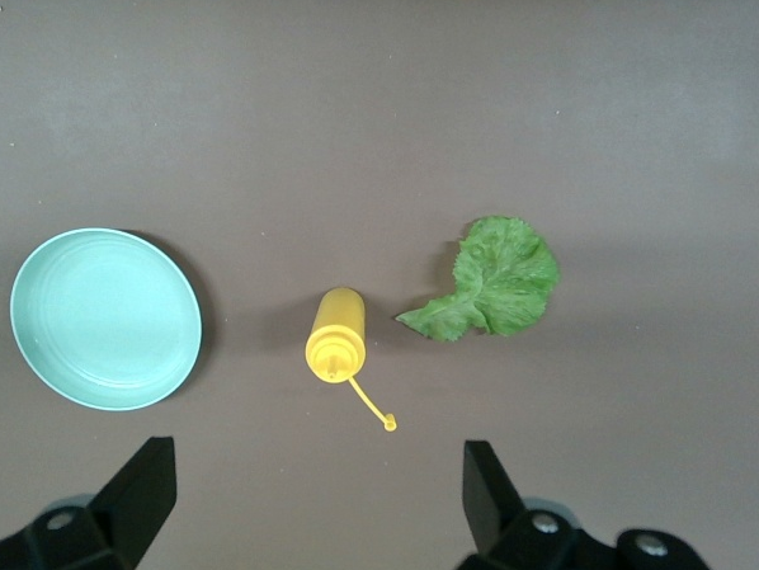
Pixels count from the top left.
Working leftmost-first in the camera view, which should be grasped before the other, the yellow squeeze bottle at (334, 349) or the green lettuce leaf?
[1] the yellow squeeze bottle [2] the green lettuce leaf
[1] the yellow squeeze bottle
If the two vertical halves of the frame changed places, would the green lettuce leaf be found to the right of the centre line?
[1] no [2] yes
[1] no
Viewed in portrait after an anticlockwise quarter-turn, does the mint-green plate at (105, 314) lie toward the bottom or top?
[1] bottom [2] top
[1] bottom
